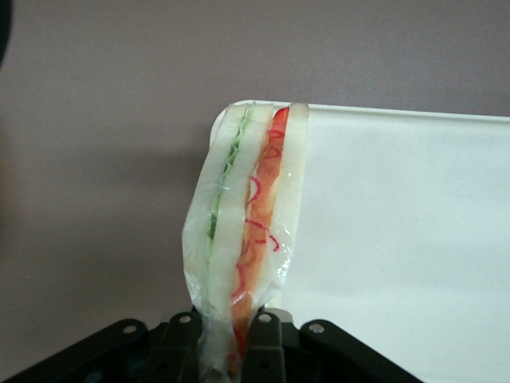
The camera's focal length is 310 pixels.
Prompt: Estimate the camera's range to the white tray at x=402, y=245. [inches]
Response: 11.2 in

